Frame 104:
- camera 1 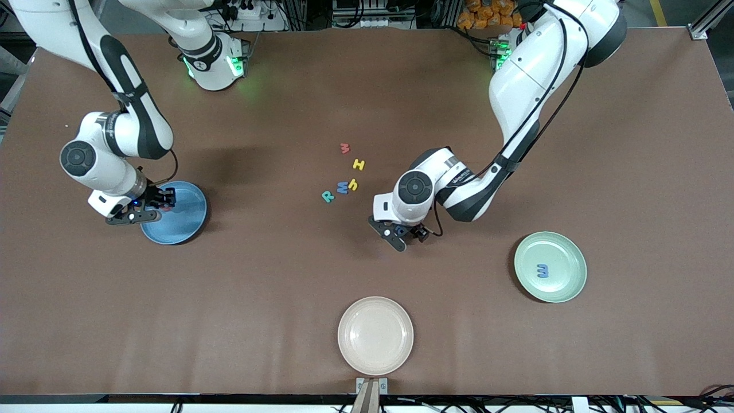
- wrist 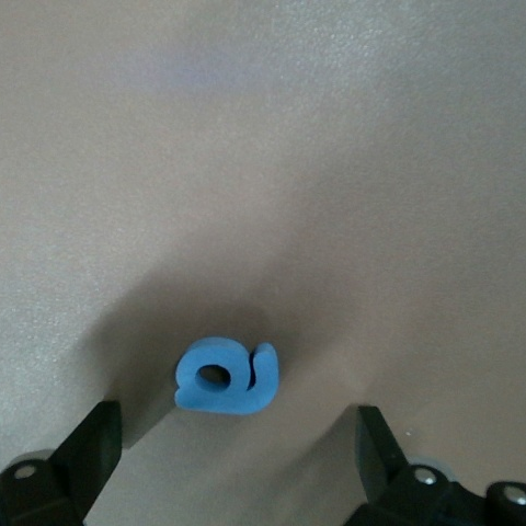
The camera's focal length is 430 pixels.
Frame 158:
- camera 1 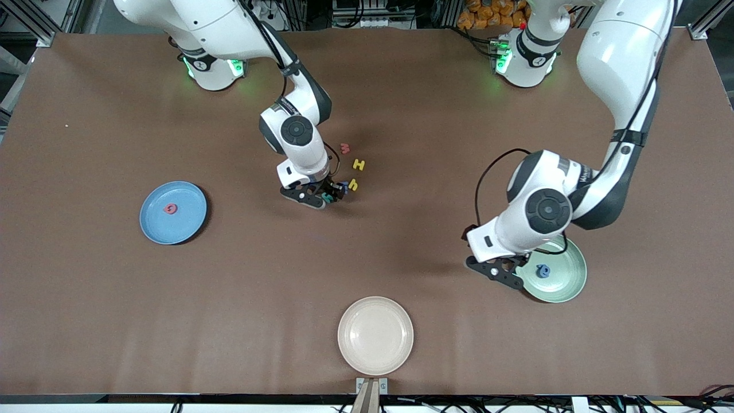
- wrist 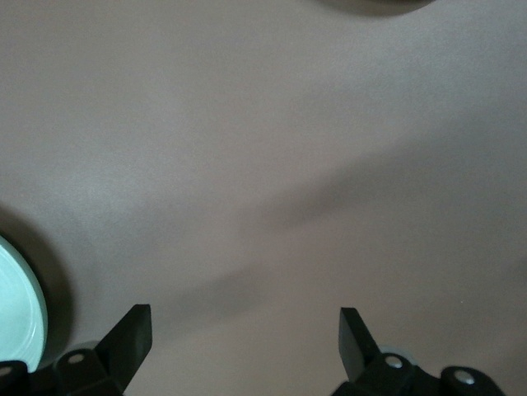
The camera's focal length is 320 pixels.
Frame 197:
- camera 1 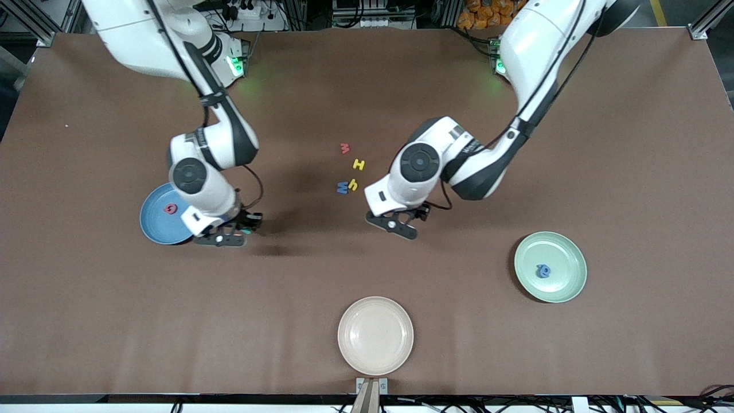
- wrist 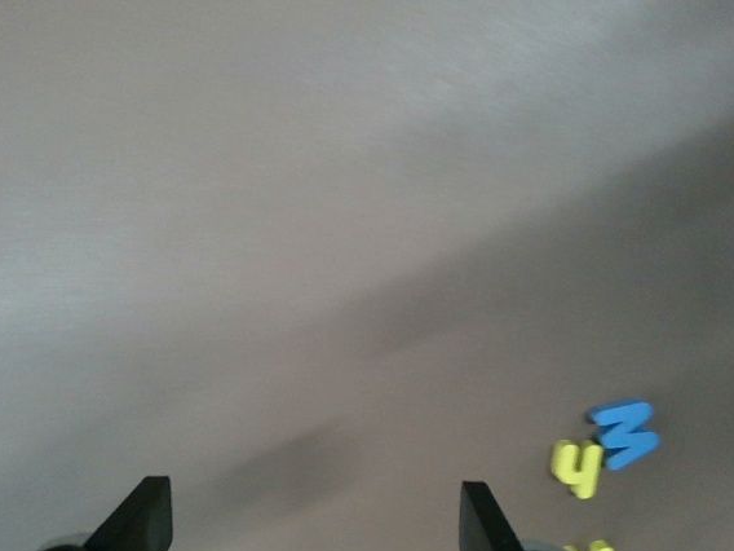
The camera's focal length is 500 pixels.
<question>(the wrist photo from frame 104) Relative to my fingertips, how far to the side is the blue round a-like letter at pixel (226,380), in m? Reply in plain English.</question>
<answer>It comes to 0.003 meters to the left.</answer>
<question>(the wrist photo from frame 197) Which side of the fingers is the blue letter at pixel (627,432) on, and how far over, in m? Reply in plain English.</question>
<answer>Roughly 0.167 meters to the right.</answer>
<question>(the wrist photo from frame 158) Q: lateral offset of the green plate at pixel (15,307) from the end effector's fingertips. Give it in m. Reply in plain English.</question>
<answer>Best guess: 0.215 meters to the left.</answer>
